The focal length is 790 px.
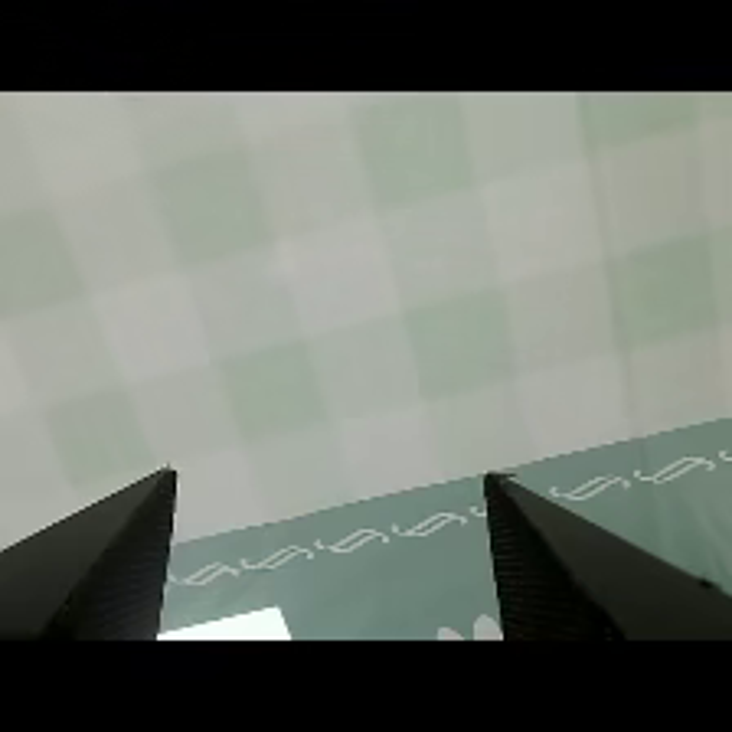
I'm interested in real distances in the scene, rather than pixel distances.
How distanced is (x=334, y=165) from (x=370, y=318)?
0.061 metres

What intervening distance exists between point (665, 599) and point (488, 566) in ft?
0.922

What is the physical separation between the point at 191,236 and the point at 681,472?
0.225 m

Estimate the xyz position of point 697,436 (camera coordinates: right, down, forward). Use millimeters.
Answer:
(148, 24, 326)

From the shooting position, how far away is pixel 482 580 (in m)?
0.355

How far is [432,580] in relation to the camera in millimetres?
356

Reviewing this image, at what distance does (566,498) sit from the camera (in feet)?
1.112

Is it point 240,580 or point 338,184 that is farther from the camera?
point 240,580

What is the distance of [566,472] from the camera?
33.4 cm

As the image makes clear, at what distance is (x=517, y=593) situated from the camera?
108 mm

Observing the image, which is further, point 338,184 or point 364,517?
point 364,517

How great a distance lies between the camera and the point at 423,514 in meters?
0.344

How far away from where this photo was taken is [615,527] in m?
0.343

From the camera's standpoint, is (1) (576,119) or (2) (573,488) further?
(2) (573,488)

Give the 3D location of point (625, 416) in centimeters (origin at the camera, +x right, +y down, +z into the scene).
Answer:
(11.8, 1.6, 32.4)

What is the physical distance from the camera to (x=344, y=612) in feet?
1.193

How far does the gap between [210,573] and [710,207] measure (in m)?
0.258

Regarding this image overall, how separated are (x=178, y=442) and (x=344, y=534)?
8.4cm

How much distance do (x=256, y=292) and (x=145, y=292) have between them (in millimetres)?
45

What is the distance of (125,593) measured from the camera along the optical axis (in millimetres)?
106

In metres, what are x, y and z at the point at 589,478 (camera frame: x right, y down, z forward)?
(0.106, 0.043, 0.335)
